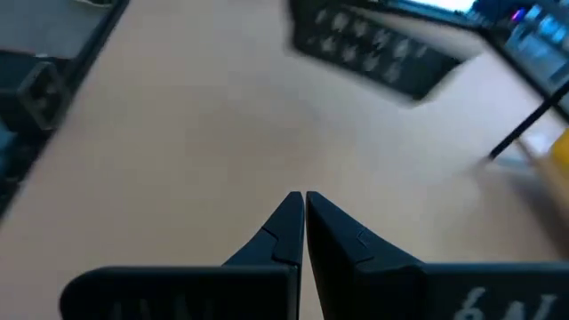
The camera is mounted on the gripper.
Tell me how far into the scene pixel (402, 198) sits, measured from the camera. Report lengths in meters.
0.295 m
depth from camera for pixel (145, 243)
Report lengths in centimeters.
20.7 cm
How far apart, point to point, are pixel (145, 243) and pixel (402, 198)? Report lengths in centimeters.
23.9 cm
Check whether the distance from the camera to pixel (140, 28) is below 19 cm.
Nope
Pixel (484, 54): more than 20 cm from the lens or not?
Yep
